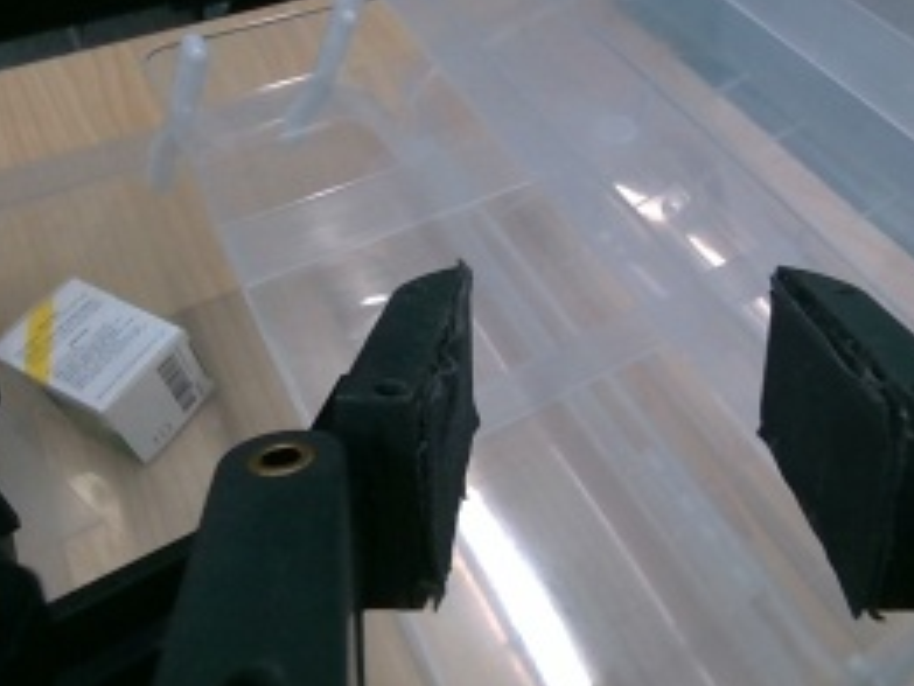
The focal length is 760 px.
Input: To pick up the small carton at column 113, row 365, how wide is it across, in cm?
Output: 4.5 centimetres.
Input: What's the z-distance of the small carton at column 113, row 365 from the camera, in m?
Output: 0.295 metres.
